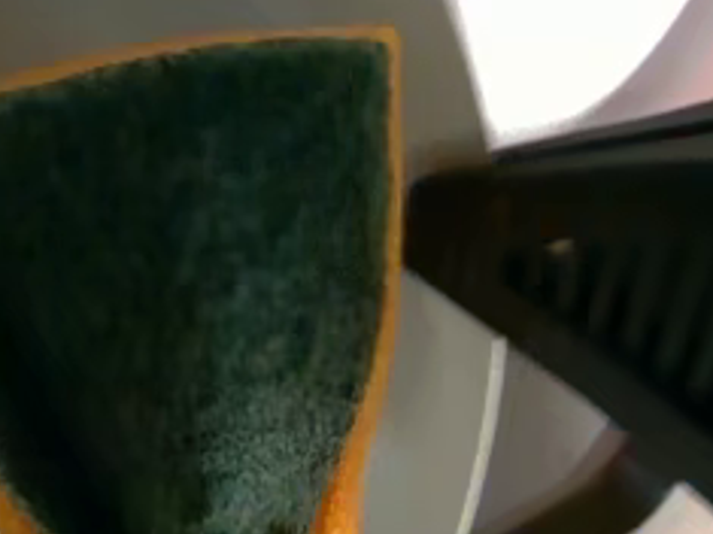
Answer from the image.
Find the distance between the surface at column 13, row 483 and the camera.
A: 2.1 cm
B: 4.2 cm
C: 8.1 cm
C
Now determine: the surface at column 514, row 474 or the surface at column 177, row 468, which is farther from the camera?
A: the surface at column 514, row 474
B: the surface at column 177, row 468
A
Report the depth value at the surface at column 244, row 107.
A: 8.0 cm
B: 17.1 cm
C: 3.7 cm
D: 1.7 cm
A
I want to know how far the surface at column 110, row 332 is from the camera.
A: 7.9 cm
B: 5.5 cm
A
